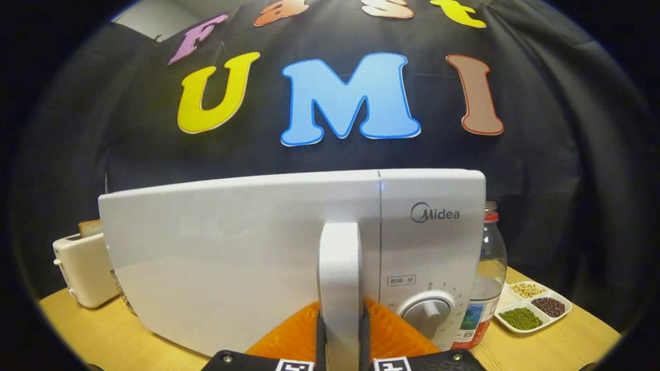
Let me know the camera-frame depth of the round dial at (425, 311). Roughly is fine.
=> 0.12 metres
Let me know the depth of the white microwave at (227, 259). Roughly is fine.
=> 0.14 metres
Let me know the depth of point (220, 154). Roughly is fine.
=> 0.58 metres
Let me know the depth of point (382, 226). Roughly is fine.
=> 0.13 metres
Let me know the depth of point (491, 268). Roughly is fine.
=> 0.15 metres
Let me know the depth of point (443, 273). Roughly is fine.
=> 0.12 metres
